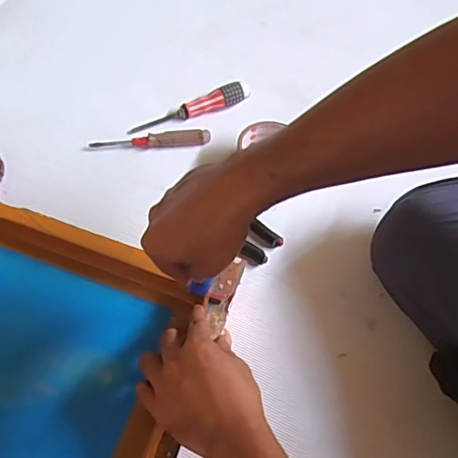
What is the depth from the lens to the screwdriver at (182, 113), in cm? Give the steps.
Edges: (128, 134), (246, 87)
True span across the line of sight ~ 18.8 cm
Span in the image = sqrt((246 - 128)**2 + (134 - 87)**2) = 127 px
Focal length ~ 500 px
Depth = focal length * true span / span in the image = 500 * 18.8 / 127 = 74.0 cm
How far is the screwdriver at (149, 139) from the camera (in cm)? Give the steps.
Edges: (87, 146), (210, 136)
True span across the line of sight ~ 17.5 cm
Span in the image = sqrt((210 - 87)**2 + (146 - 136)**2) = 123 px
Depth = focal length * true span / span in the image = 500 * 17.5 / 123 = 71.1 cm
